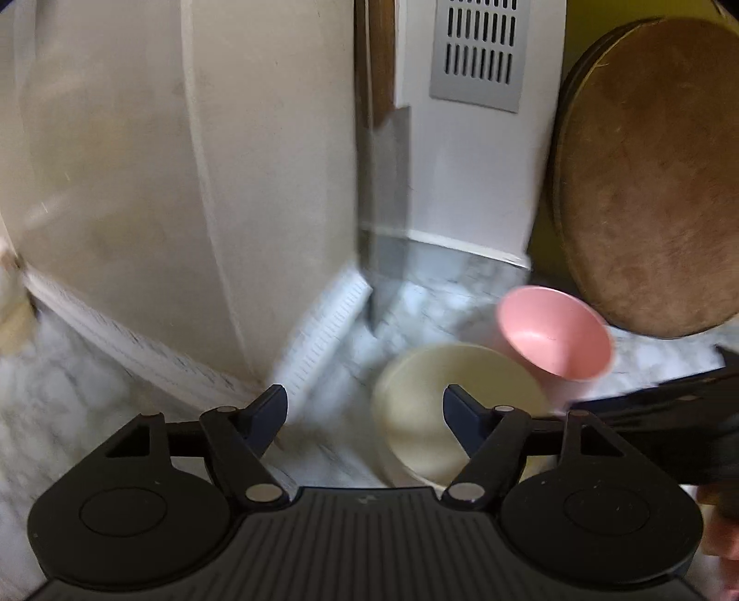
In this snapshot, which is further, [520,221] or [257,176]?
[520,221]

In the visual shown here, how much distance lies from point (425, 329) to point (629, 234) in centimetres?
23.4

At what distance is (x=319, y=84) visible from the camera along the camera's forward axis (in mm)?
160

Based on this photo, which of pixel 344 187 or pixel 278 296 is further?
pixel 344 187

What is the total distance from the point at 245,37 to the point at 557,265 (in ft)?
1.19

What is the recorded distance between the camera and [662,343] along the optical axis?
0.32 meters

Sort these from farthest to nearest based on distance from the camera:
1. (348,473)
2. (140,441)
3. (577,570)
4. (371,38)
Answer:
(348,473) > (371,38) > (140,441) > (577,570)

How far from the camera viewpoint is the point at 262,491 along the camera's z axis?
0.197 feet

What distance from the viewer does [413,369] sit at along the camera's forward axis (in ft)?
0.76

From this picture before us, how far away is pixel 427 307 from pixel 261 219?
0.790 ft

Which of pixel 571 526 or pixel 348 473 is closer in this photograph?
pixel 571 526

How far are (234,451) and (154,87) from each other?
0.12 metres

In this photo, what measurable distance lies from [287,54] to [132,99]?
0.241 ft

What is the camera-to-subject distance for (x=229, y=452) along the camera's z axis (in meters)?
0.07

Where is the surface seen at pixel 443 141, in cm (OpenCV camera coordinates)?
(7.3, -15.7, 29.5)

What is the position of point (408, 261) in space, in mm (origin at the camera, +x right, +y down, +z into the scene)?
(48, -52, 378)

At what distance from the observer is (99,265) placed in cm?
18.5

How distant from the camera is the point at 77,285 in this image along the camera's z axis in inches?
9.11

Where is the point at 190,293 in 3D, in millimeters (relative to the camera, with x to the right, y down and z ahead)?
(-87, -8, 156)

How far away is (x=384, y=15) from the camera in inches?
6.40

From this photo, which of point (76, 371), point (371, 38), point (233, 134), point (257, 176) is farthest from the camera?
point (76, 371)

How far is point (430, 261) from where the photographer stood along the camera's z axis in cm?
37.0

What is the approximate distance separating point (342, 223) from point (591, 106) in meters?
0.23
